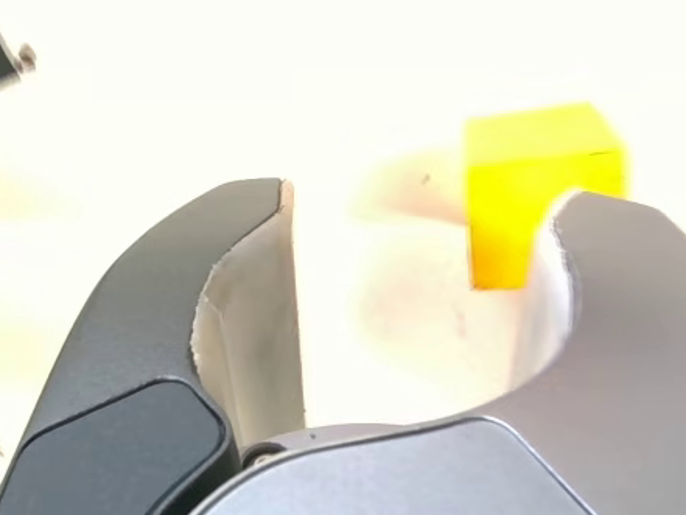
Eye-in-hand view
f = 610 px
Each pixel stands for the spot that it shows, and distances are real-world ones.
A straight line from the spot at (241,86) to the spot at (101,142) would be 62 mm long.
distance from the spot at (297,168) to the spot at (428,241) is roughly 54 mm
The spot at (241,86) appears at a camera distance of 203 mm.
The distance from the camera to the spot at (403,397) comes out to 261 mm.
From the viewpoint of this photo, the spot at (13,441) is 324 mm away.
